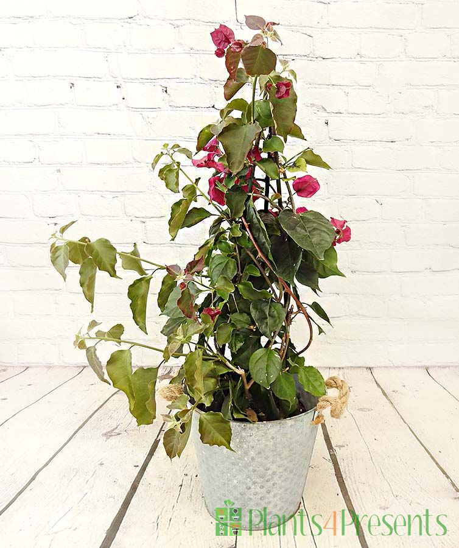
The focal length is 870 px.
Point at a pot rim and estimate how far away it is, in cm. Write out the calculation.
Pixel: (265, 422)
Endpoints: (196, 412), (315, 411)
Apparent size = sqrt((315 - 196)^2 + (412 - 411)^2) = 119 px
Actual size: about 15.3 cm
Distance from the camera = focal length * actual size / apparent size = 870 * 15.3 / 119 = 111.9 cm
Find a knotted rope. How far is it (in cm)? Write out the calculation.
Pixel: (333, 400)
Endpoints: (319, 424), (343, 380)
Apparent size = sqrt((343 - 319)^2 + (424 - 380)^2) = 50 px
Actual size: about 6.6 cm
Distance from the camera = focal length * actual size / apparent size = 870 * 6.6 / 50 = 114.8 cm
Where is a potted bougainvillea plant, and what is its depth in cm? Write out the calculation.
Pixel: (233, 290)
Endpoints: (244, 523), (248, 16)
Apparent size = sqrt((248 - 244)^2 + (523 - 16)^2) = 507 px
Actual size: about 64.4 cm
Distance from the camera = focal length * actual size / apparent size = 870 * 64.4 / 507 = 110.5 cm
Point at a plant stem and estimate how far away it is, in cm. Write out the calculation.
Pixel: (117, 252)
Endpoints: (57, 237), (164, 266)
Apparent size = sqrt((164 - 57)^2 + (266 - 237)^2) = 111 px
Actual size: about 14.1 cm
Distance from the camera = focal length * actual size / apparent size = 870 * 14.1 / 111 = 110.5 cm
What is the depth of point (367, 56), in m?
1.730
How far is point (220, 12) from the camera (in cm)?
171.5
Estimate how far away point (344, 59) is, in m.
1.731
